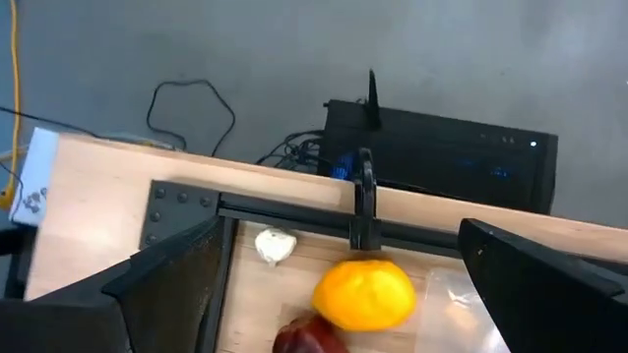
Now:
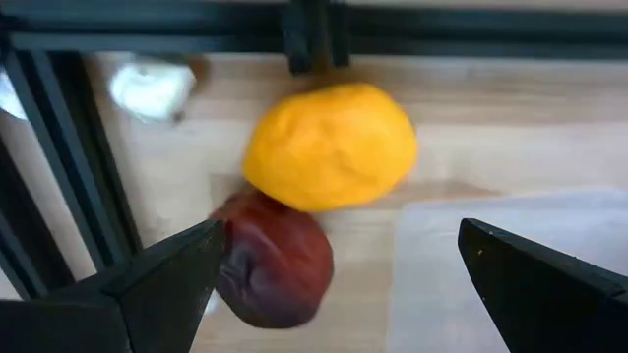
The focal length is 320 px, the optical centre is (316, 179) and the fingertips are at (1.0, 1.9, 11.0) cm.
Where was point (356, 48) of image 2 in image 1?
[385, 242]
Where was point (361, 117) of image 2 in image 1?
[386, 276]
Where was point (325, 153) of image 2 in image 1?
[365, 292]
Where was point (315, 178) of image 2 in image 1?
[357, 306]
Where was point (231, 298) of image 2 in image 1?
out of view
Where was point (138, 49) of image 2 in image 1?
[275, 224]
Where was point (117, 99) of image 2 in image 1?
[256, 246]
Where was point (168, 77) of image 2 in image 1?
[286, 239]
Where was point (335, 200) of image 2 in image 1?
[367, 322]
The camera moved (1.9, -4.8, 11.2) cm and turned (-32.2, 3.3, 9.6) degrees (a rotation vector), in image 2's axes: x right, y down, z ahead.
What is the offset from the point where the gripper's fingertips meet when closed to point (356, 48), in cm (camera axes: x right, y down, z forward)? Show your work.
Match in image 1: (385, 242)
Lens distortion: small
Corrected for the turn = (385, 242) rotated by (32.2, -3.3, -9.6) degrees = (363, 45)
Disparity in x = 363 − 356 = 7 px, too small to triangulate
Depth by eye ≈ 12.9 cm
Right of the camera = (x − centre x) × depth / focal length = (356 − 316) × 12.9 / 320 = 1.6 cm
Down from the camera = (y − centre y) × depth / focal length = (48 − 179) × 12.9 / 320 = -5.3 cm
Offset = (right, down, depth) − fingertips = (1.6, -5.3, 12.9) − (1.0, 1.9, 11.0) = (0.6, -7.2, 1.9) cm
Is that point where the fingertips would close? no
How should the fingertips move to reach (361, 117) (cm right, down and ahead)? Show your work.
Match in image 1: (386, 276)
Lens distortion: small
Corrected for the turn = (386, 276) rotated by (32.2, -3.3, -9.6) degrees = (366, 80)
Disparity in y = 80 − 117 = -37 px
Pixels from centre = 80 − 179 = -99 px
Depth = (focal length × move down − pixels from centre × move ahead) / disparity = (320 × (-4.8) − (-99) × 11.2) / (-37) = (-1536 − (-1108.8)) / (-37) = -427.2 / (-37) = 11.5 cm
Right of the camera = (x − centre x) × depth / focal length = (361 − 316) × 11.5 / 320 = 1.6 cm
Down from the camera = (y − centre y) × depth / focal length = (117 − 179) × 11.5 / 320 = -2.2 cm
Offset = (right, down, depth) − fingertips = (1.6, -2.2, 11.5) − (1.0, 1.9, 11.0) = (0.6, -4.1, 0.5) cm
Is that point where the fingertips would close? no
